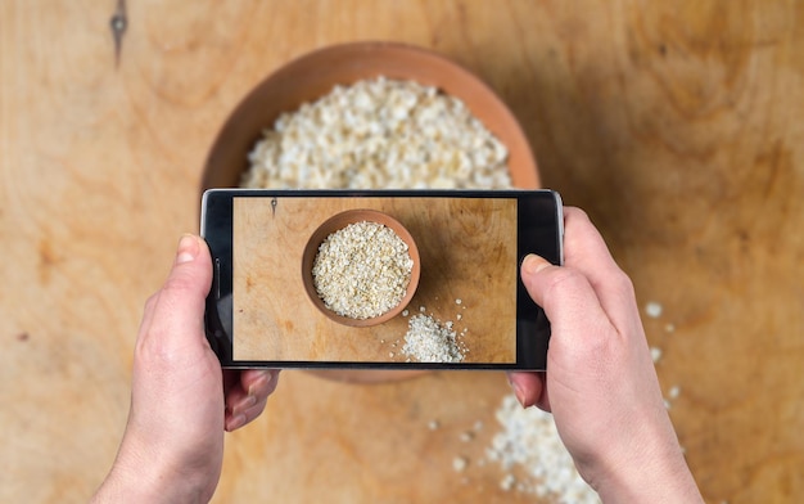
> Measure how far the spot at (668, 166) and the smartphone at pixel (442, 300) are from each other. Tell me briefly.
approx 0.185 meters
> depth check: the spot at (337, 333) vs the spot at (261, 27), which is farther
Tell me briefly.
Farther: the spot at (261, 27)
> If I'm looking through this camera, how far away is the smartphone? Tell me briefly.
Roughly 0.433 meters.
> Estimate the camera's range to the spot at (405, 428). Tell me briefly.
Looks like 0.539 meters.
